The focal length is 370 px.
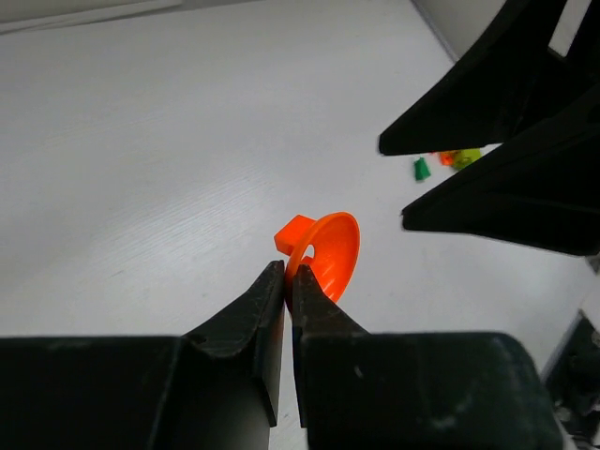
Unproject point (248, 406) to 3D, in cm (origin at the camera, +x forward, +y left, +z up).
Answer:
(6.3, 0.9, -3.0)

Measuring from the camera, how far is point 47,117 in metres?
0.360

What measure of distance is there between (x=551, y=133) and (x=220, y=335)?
12.6 centimetres

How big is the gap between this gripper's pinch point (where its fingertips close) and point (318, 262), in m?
0.022

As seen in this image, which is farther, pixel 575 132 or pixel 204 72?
pixel 204 72

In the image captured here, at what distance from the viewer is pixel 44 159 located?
13.65 inches

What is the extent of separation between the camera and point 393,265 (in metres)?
0.489

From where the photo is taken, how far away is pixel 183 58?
0.449 meters

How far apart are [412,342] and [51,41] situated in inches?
19.48

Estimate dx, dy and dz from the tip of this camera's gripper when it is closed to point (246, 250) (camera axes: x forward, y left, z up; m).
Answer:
(0.257, 0.057, -0.006)

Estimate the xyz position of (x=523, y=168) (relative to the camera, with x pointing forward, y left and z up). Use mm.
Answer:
(135, -82, 23)

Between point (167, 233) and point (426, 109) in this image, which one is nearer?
point (426, 109)

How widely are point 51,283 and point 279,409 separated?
24.4 centimetres

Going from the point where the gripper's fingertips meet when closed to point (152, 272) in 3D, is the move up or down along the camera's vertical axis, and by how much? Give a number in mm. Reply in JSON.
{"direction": "down", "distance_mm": 25}

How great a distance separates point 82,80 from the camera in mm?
387

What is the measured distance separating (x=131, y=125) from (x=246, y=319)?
1.235 feet

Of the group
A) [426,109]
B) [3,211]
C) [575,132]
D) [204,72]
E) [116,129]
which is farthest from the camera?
[204,72]

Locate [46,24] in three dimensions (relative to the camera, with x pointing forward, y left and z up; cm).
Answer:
(38.9, 27.4, 22.0)

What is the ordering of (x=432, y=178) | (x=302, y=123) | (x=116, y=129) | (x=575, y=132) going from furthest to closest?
(x=432, y=178) > (x=302, y=123) > (x=116, y=129) > (x=575, y=132)

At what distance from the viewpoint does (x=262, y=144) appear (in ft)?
1.507

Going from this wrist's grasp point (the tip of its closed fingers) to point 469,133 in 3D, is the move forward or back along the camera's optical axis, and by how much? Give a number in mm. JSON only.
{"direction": "forward", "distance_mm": 48}

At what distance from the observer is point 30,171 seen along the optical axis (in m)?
0.339

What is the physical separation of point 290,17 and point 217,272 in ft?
1.351

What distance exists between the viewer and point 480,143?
7.99 inches

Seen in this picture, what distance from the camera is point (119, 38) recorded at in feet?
1.380

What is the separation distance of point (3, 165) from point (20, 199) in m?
0.036

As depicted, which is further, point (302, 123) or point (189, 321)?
point (302, 123)
